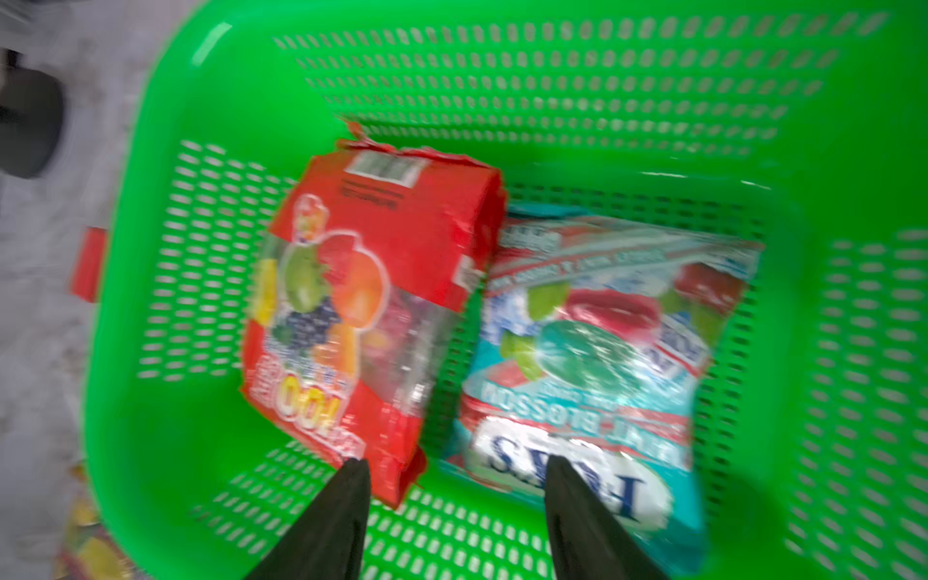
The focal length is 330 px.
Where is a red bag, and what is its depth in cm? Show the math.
Position in the image: (382, 242)
Opposite edges: (314, 450), (410, 150)
Span in the image = √((410 − 314)² + (450 − 150)²) = 315 px
Physical span ≈ 16.2 cm
Distance from the camera = focal length × physical span / span in the image = 330 × 16.2 / 315 = 17.0 cm
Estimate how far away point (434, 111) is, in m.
0.19
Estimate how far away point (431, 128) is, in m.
0.20
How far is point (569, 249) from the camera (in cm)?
16.7
